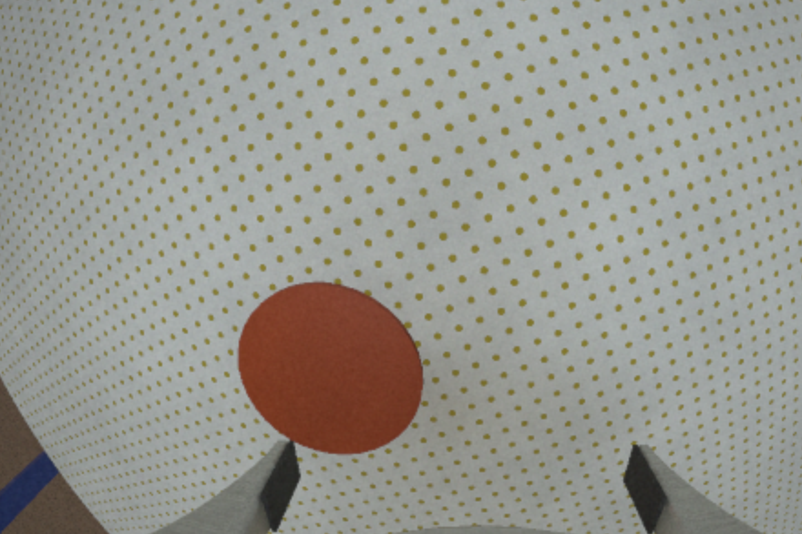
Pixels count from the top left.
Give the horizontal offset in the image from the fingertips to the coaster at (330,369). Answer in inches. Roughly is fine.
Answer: Left by 2 in.
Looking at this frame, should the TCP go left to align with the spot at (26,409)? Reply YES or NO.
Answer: YES.
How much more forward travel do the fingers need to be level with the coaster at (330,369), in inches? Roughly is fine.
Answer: Roughly 3 in.
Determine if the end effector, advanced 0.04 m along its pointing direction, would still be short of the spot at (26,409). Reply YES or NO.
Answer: YES.
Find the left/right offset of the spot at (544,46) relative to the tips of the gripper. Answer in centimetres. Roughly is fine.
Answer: Right by 3 cm.
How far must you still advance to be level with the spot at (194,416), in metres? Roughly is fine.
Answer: Roughly 0.08 m.
